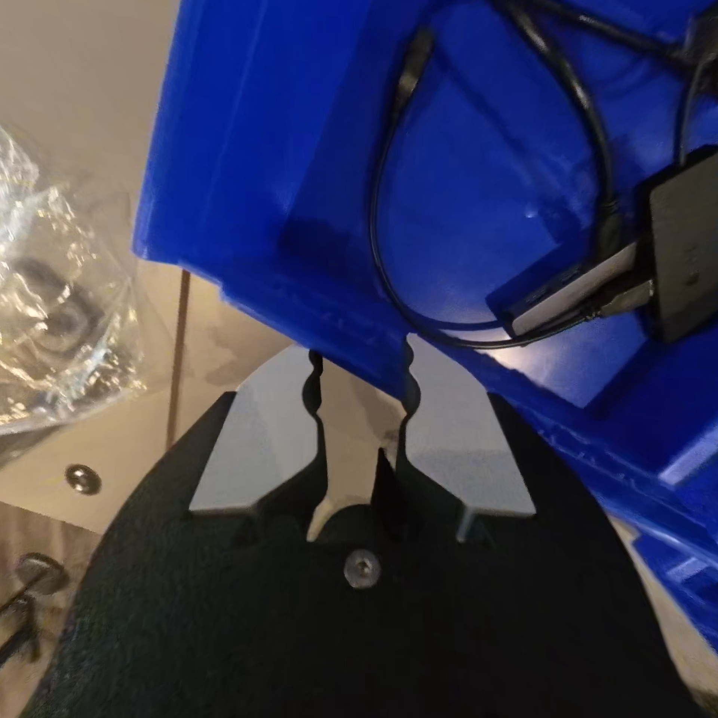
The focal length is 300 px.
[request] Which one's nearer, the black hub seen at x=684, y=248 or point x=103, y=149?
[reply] The black hub seen at x=684, y=248 is closer.
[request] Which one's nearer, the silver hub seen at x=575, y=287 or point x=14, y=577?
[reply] The silver hub seen at x=575, y=287 is closer.
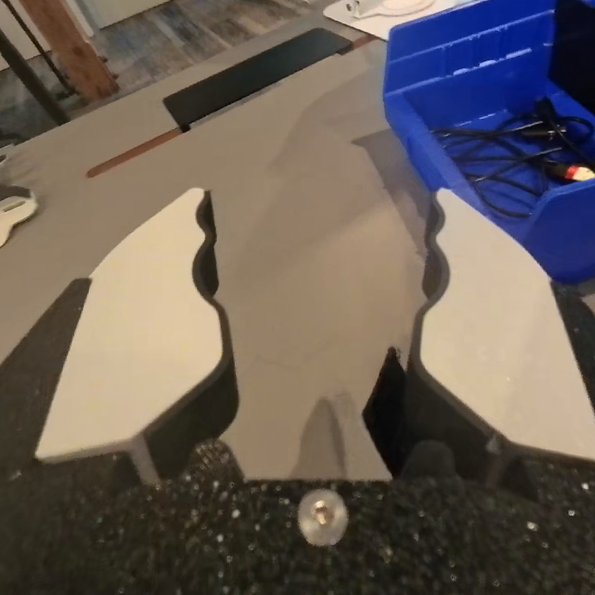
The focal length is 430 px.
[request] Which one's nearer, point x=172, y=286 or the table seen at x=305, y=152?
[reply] Point x=172, y=286 is closer.
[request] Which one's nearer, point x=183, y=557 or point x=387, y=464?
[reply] Point x=183, y=557 is closer.
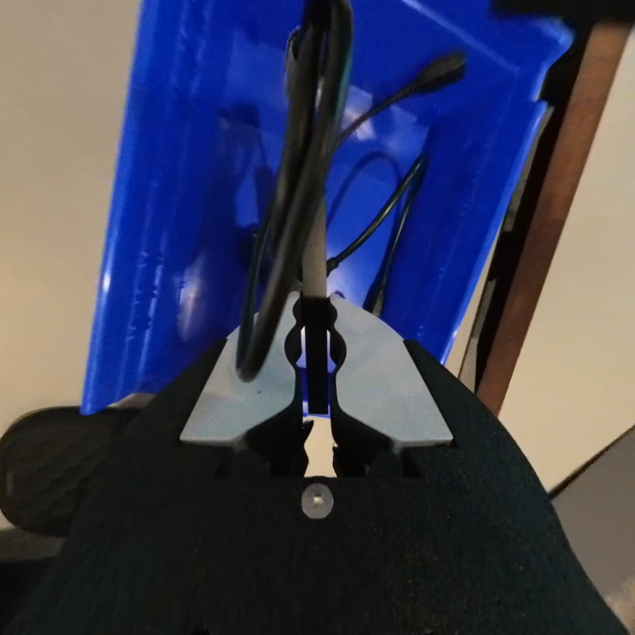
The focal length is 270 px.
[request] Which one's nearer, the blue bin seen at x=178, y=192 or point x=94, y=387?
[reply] Point x=94, y=387 is closer.
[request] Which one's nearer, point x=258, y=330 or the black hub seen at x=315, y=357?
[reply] Point x=258, y=330 is closer.
